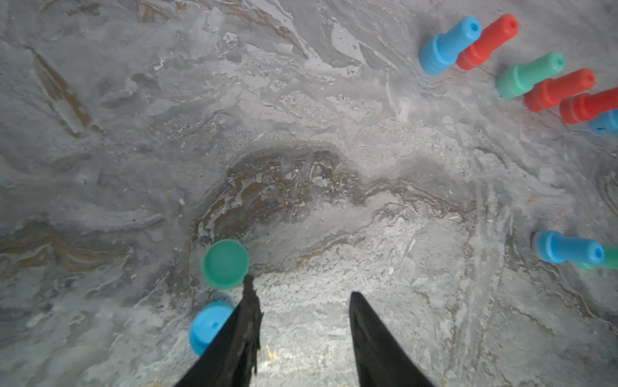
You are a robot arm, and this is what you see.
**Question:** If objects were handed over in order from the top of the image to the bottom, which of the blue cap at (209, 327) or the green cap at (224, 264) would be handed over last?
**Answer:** the blue cap

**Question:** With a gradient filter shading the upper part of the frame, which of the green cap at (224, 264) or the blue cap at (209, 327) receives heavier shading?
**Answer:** the green cap

